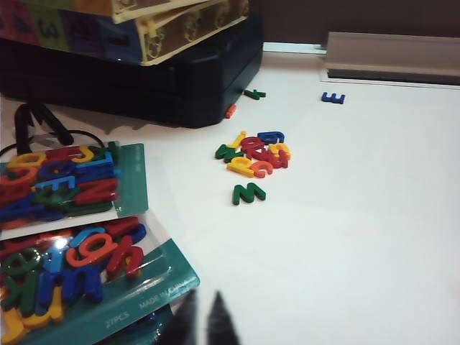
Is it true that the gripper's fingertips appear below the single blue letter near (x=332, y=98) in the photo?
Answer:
Yes.
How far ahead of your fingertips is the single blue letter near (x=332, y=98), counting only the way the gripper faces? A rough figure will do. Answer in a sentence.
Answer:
Measured along the approach axis, the fingertips are short of the single blue letter near (x=332, y=98) by 16 in.
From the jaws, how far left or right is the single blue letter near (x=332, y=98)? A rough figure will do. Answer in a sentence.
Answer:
For the fingers to line up with the single blue letter near (x=332, y=98), the hand should shift 6 in to the right.
